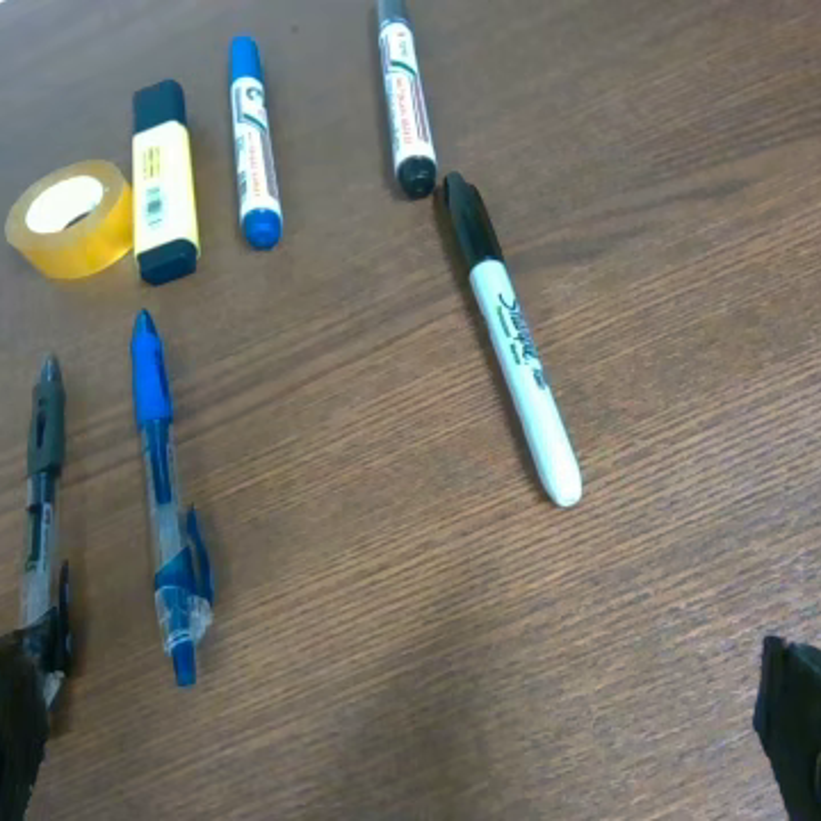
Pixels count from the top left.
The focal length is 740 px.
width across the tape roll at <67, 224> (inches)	2.2
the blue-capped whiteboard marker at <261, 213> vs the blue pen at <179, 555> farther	blue-capped whiteboard marker
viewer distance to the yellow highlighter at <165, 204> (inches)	11.8
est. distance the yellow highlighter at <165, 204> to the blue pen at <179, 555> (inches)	6.0
